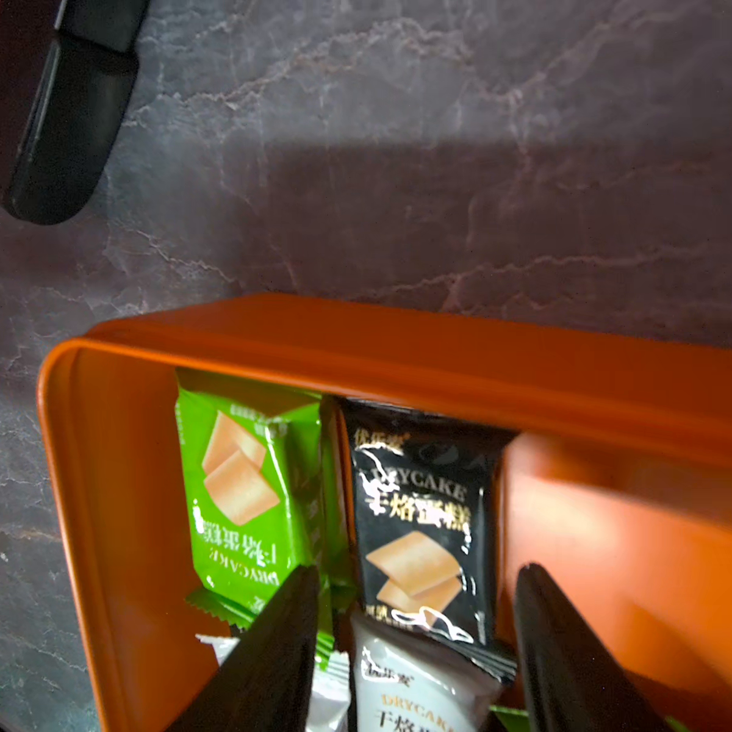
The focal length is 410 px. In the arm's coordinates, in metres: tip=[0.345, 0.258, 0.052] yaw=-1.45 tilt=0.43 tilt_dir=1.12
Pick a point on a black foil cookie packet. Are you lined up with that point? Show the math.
Black foil cookie packet: at (420, 501)
Spot straight below the gripper: (441, 538)
Error right in the picture ≈ -0.006 m
Error up in the picture ≈ 0.010 m
Picture right, in the arm's axes = (cos(yaw), sin(yaw)) = (cos(-1.45), sin(-1.45)) = (0.121, -0.993)
Picture up, in the arm's axes = (-sin(yaw), cos(yaw)) = (0.993, 0.121)
Move = error right · picture right + error up · picture up = -0.006 · (0.121, -0.993) + 0.010 · (0.993, 0.121) = (0.009, 0.007) m
New position = tip + move = (0.345, 0.258) + (0.009, 0.007) = (0.354, 0.265) m
Distance to move = √(0.009² + 0.007²) = 0.011 m
Lined up (within 0.02 m)? 0.011 < 0.02, so yes
